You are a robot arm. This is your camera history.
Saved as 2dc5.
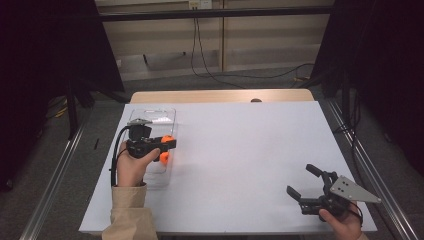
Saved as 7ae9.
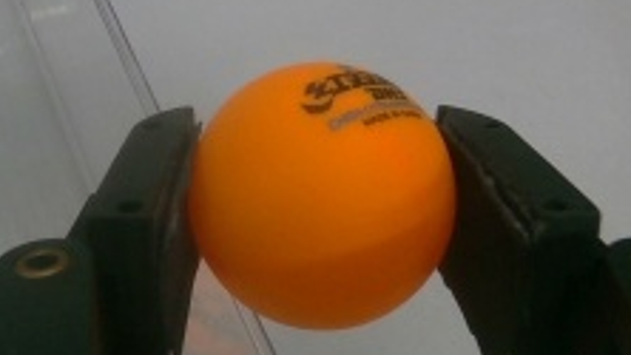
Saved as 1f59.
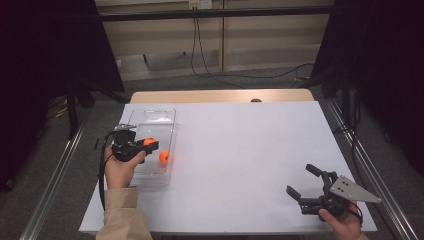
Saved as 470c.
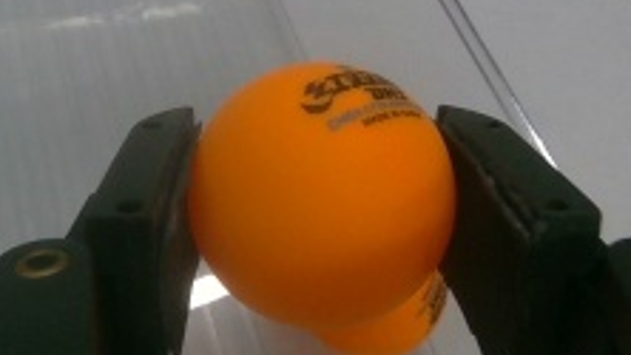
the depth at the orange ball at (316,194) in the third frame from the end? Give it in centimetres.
6.9 centimetres or so.

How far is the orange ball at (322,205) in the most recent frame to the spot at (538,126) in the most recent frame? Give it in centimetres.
Just about 19.2 centimetres.

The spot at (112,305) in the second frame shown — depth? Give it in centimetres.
I'd estimate 7.4 centimetres.

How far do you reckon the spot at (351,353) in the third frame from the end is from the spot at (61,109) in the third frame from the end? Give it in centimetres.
Estimated: 13.3 centimetres.

